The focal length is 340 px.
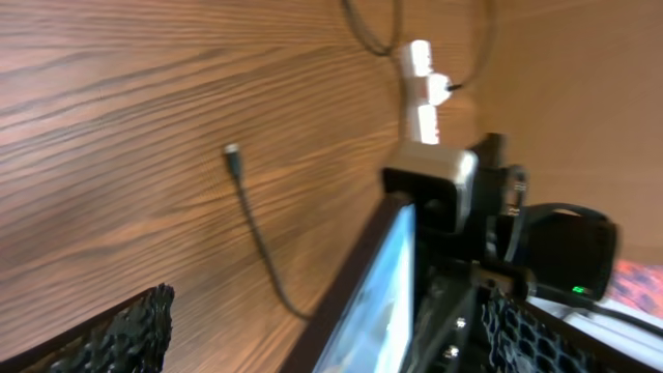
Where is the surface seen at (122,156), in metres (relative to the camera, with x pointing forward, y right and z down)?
(0.239, -0.150, -0.022)

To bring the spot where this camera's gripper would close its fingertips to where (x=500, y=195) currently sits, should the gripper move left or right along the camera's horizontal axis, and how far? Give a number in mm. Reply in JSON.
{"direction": "right", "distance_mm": 81}

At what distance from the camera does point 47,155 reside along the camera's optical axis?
206 mm

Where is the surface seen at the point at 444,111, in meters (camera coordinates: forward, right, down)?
(0.716, 0.240, -0.162)

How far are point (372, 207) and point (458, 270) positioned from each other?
1.074ft

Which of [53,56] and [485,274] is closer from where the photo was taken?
[485,274]

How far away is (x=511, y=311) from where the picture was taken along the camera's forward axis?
0.283 feet

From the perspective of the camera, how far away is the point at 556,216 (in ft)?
0.787

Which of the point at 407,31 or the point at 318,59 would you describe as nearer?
the point at 318,59

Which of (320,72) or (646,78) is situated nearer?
(320,72)

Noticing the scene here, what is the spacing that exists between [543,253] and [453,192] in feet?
0.409

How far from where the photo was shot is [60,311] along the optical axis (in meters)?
0.215

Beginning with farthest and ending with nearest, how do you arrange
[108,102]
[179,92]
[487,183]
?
[179,92], [108,102], [487,183]

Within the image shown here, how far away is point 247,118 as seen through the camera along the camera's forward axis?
0.321m

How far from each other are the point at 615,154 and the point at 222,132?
867 mm

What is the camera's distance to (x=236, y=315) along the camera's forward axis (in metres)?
0.322

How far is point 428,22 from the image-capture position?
0.635 metres

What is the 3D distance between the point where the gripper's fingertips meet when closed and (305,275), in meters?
0.311

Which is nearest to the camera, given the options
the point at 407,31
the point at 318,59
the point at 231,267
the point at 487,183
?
the point at 487,183

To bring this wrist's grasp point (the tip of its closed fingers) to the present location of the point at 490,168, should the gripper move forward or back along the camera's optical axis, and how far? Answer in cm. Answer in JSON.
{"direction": "forward", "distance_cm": 6.3}

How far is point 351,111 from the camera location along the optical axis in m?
0.454

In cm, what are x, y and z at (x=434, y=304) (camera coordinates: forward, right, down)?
(16.6, 5.0, 5.8)

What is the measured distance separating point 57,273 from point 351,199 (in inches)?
12.74

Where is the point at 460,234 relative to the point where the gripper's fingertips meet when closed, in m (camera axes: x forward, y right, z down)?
(0.083, 0.069, -0.009)

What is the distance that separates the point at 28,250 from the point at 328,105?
0.314 m

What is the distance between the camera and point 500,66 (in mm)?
829

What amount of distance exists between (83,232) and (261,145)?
0.544 ft
